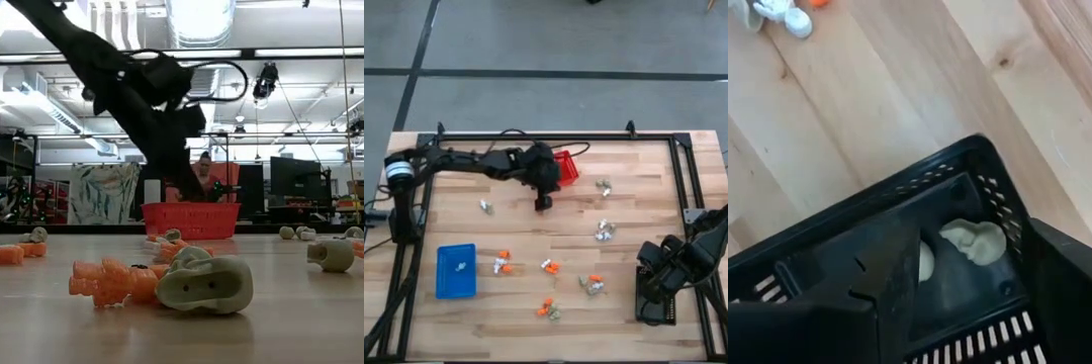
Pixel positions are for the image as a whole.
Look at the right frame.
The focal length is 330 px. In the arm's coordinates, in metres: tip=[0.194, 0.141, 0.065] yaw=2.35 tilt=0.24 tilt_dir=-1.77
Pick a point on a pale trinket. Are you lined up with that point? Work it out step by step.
Pale trinket: pixel (975, 243)
Spot straight below the gripper: (984, 197)
Error right in the image ≈ -0.004 m
Error up in the image ≈ -0.023 m
Image right, in the arm's axes = (cos(yaw), sin(yaw)) = (cos(2.35), sin(2.35)) = (-0.703, 0.711)
Image up, in the arm's axes = (-sin(yaw), cos(yaw)) = (-0.711, -0.703)
Move = error right · image right + error up · image up = -0.004 · (-0.703, 0.711) + (-0.023) · (-0.711, -0.703) = (0.019, 0.013) m
Goal = tip + move = (0.194, 0.141) + (0.019, 0.013) = (0.213, 0.154) m
Distance to move = √(0.019² + 0.013²) = 0.023 m
Lined up (within 0.02 m)? 0.023 ≥ 0.02, so no
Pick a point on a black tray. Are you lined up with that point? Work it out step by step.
Black tray: pixel (859, 203)
Spot straight below the gripper: (984, 197)
Error right in the image ≈ -0.049 m
Error up in the image ≈ 0.006 m
Image right, in the arm's axes = (cos(yaw), sin(yaw)) = (cos(2.35), sin(2.35)) = (-0.703, 0.711)
Image up, in the arm's axes = (-sin(yaw), cos(yaw)) = (-0.711, -0.703)
Move = error right · image right + error up · image up = -0.049 · (-0.703, 0.711) + 0.006 · (-0.711, -0.703) = (0.030, -0.039) m
Goal = tip + move = (0.194, 0.141) + (0.030, -0.039) = (0.224, 0.102) m
Distance to move = √(0.030² + (-0.039)²) = 0.049 m
Lined up (within 0.02 m)? 0.049 ≥ 0.02, so no
